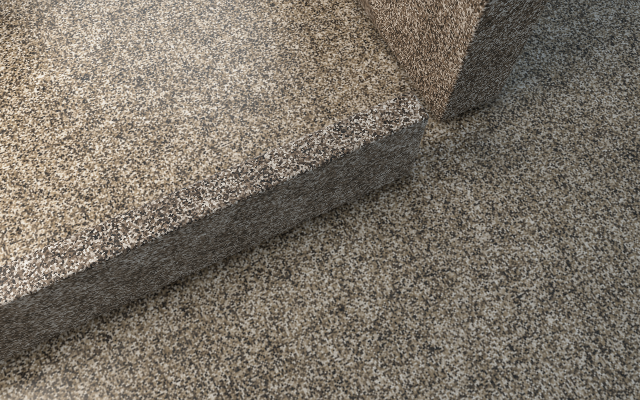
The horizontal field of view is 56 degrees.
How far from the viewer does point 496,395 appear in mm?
1654

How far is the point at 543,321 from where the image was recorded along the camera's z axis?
173.9cm

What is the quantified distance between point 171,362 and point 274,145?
2.440 ft

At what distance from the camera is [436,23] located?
1740mm

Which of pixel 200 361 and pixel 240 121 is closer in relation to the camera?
pixel 200 361

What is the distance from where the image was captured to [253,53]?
82.87 inches

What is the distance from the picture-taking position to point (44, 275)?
4.629 ft

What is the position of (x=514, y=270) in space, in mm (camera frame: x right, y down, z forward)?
(586, 212, 1800)

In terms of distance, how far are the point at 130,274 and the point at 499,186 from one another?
1.150 m

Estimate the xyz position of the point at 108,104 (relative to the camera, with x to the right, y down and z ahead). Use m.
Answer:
(-0.711, -0.321, 2.011)

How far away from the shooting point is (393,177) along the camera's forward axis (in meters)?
1.877

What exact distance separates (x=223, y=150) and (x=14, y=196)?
2.176ft

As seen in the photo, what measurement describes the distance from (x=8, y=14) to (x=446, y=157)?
163.8cm

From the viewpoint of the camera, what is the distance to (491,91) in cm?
197.4

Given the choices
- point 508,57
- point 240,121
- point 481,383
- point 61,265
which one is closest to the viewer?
point 61,265

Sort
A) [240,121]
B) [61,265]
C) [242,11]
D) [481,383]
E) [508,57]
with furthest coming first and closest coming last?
[242,11]
[240,121]
[508,57]
[481,383]
[61,265]

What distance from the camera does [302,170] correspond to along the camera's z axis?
5.032ft

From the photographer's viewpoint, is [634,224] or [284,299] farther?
[634,224]

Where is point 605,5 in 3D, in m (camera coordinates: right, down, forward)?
(1.059, -0.721, 2.218)

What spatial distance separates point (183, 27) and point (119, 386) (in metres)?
1.239

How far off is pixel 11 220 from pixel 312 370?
1029mm

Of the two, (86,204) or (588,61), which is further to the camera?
(588,61)

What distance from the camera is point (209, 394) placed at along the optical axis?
164.3 cm
